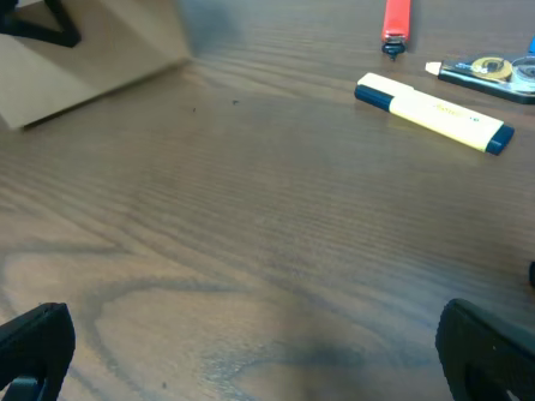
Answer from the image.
Can you estimate how long the yellow highlighter is? (Unit: millimeters) Just the number. 115
For my lab report, what is the width of the yellow highlighter? (Unit: millimeters) Just the number. 23
What distance separates the yellow highlighter from the camera? (Unit: millimeters) Just the number. 266
